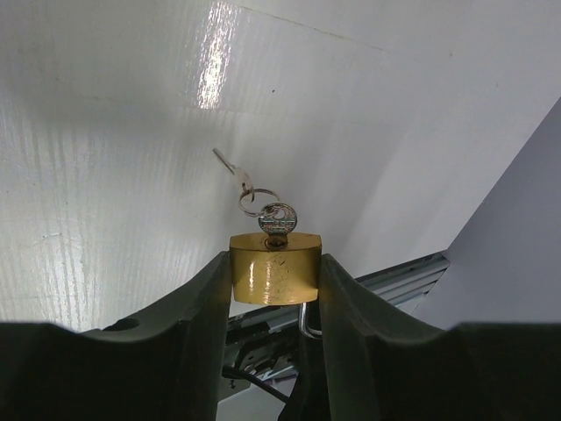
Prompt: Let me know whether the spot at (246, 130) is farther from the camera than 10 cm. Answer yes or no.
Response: yes

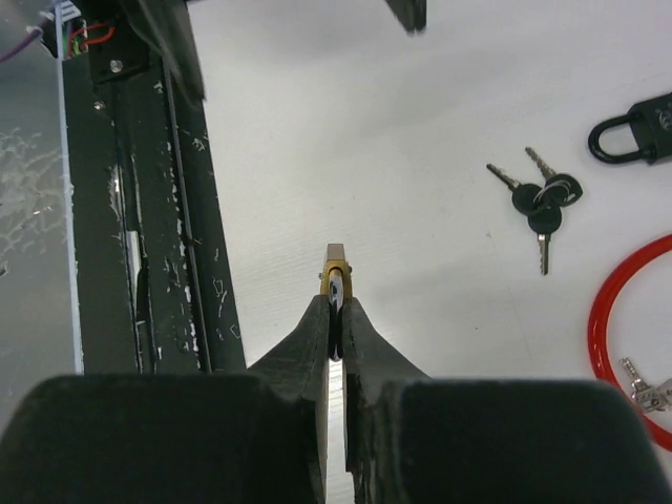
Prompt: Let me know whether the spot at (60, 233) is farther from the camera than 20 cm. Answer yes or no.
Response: yes

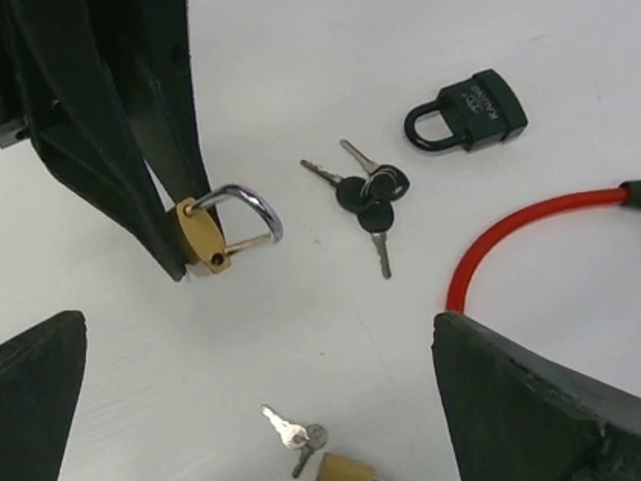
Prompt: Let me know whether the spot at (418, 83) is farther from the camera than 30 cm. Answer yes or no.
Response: yes

